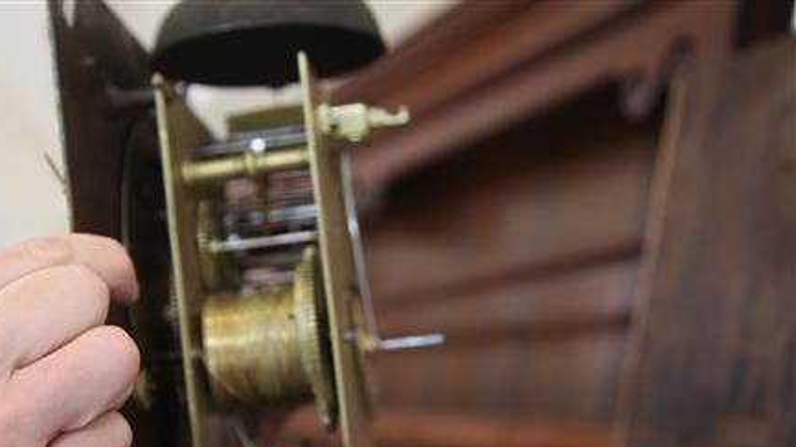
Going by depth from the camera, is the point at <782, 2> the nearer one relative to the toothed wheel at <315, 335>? nope
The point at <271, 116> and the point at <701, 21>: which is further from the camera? That's the point at <701, 21>.
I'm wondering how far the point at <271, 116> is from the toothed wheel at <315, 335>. Estimated: 11.3 centimetres.
